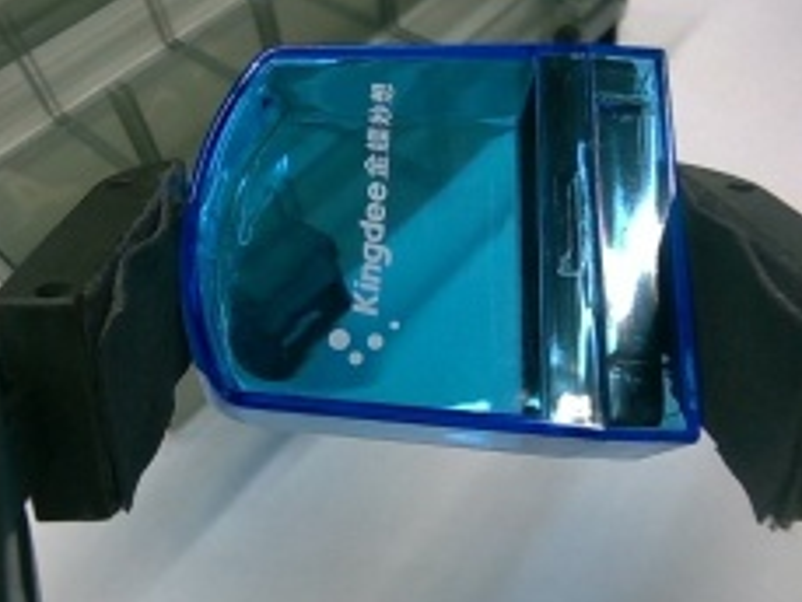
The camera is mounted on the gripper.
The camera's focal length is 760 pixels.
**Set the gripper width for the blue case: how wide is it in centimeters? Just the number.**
6.1

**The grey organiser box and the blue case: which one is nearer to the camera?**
blue case

